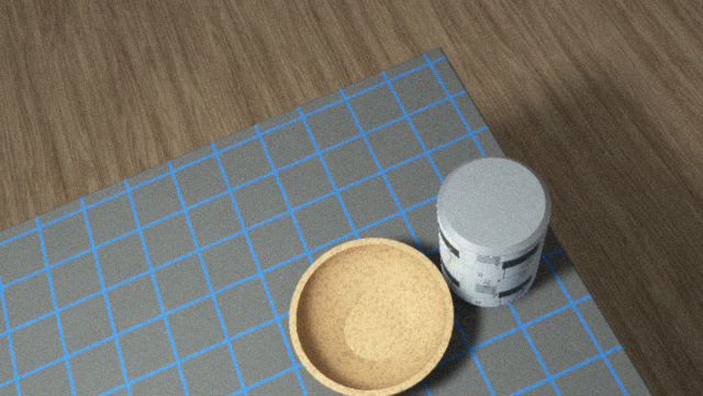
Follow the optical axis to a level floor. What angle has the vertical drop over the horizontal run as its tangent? 62 degrees.
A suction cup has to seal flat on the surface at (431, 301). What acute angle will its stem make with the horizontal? 40 degrees.
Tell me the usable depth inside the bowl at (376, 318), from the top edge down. 3.8 centimeters.
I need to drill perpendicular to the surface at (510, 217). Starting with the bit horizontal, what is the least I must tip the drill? 90 degrees.
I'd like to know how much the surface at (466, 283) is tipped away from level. 90 degrees.
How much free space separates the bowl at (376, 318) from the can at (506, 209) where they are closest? 0.6 centimeters.
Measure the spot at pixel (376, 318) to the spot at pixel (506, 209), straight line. 14.9 centimeters.
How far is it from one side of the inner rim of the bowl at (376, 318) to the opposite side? 10.9 centimeters.
